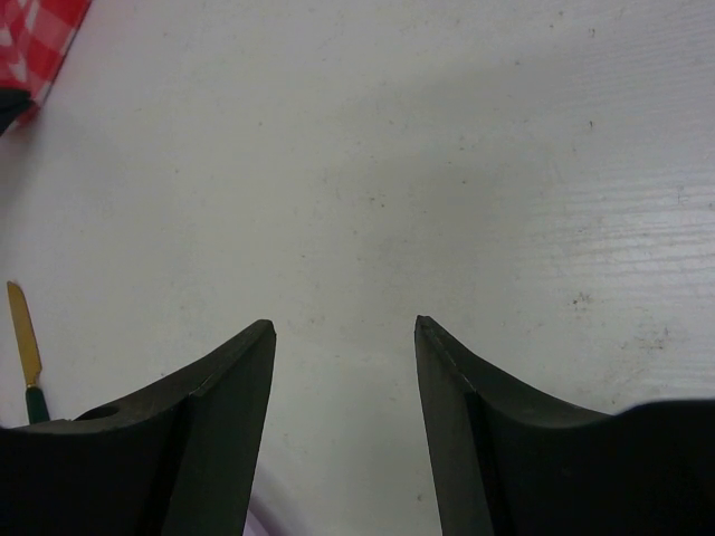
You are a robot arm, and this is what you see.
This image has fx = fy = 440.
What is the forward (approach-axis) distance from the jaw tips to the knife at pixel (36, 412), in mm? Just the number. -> 63
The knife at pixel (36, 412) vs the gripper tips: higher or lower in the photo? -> lower
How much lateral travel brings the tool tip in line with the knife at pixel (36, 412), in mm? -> left: 263
